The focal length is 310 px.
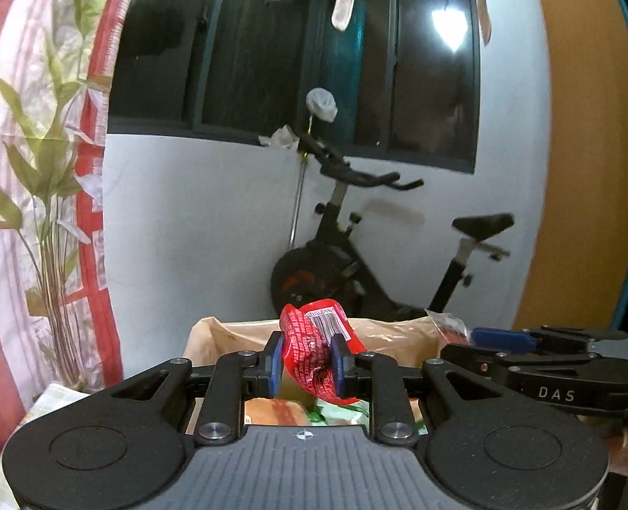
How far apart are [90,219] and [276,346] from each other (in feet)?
2.193

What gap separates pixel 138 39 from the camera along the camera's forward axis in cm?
88.2

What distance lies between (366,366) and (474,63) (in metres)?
1.620

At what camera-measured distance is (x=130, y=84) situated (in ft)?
3.043

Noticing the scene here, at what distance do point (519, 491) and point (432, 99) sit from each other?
1.655m

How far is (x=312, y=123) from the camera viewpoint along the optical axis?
1.682m

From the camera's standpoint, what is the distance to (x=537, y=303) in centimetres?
65.0

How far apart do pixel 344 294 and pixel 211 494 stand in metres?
1.325

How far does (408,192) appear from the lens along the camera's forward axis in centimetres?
139.6

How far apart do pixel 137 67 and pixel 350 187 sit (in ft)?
3.827

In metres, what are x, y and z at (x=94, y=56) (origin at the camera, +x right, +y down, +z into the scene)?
(-0.458, -0.429, 0.428)

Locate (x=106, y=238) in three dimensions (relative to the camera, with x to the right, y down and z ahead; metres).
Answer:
(-0.687, -0.061, 0.863)

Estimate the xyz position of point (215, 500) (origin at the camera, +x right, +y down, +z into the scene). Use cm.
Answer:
(-1.6, 4.1, 3.8)

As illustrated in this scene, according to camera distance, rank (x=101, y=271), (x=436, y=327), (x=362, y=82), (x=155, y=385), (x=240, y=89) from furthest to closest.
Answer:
(x=362, y=82) → (x=240, y=89) → (x=101, y=271) → (x=436, y=327) → (x=155, y=385)

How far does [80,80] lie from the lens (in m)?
0.410

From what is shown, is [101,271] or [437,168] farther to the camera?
[437,168]

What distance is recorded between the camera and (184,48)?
1.079 m

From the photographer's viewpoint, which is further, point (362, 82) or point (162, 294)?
point (362, 82)

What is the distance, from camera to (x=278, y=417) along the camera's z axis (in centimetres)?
24.1

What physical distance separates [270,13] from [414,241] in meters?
1.542

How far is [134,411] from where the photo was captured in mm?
59

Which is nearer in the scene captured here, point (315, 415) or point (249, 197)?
point (315, 415)

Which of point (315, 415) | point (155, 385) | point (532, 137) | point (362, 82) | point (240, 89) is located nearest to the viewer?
point (155, 385)
